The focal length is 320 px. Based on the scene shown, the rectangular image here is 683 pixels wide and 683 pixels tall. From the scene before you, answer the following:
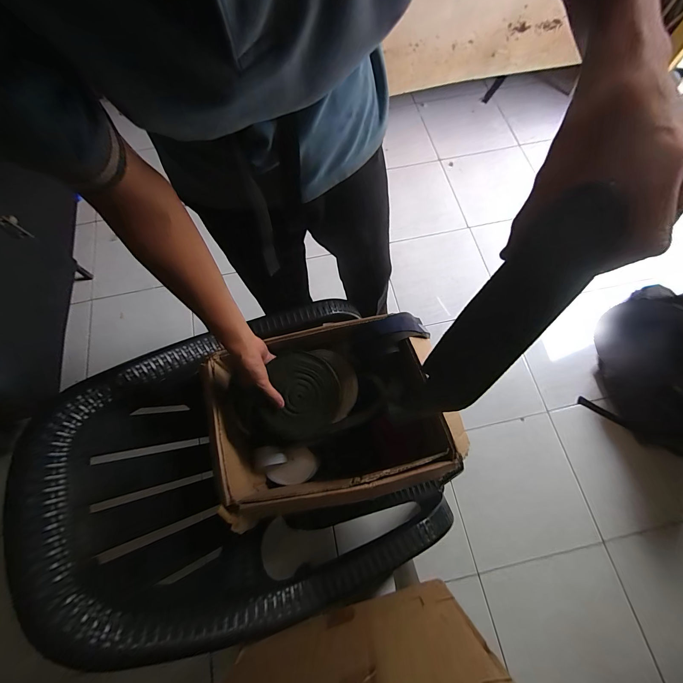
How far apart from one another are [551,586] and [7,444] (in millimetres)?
1813

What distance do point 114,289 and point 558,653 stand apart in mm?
2003

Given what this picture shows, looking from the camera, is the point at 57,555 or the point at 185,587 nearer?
the point at 57,555

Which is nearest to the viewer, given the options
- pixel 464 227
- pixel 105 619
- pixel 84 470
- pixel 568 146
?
pixel 568 146

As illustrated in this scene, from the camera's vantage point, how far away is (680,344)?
129.4 centimetres

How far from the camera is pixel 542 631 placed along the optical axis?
942mm

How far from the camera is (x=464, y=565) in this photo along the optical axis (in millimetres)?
966

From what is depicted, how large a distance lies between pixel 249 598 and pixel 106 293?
1341mm

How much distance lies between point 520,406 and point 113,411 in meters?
1.178

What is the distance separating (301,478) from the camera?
2.254 feet

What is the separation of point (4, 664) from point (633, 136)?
6.132 feet

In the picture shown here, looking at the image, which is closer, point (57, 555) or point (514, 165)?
point (57, 555)

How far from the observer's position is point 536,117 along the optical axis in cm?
155.4

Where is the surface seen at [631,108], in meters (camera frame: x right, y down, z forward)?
(0.161, -0.130, 0.177)

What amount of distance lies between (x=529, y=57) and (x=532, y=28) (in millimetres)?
90

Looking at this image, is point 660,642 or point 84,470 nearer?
point 84,470

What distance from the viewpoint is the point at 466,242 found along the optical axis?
1351 millimetres

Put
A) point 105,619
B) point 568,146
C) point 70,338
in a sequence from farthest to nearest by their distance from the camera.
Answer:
point 70,338 > point 105,619 > point 568,146

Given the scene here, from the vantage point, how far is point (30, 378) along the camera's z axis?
0.882 m

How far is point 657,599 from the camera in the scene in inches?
36.35

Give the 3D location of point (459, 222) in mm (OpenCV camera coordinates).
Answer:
(530, -531, 1425)

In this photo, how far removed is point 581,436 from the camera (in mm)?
1089

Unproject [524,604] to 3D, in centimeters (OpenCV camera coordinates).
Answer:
(55.8, 80.1, 98.0)
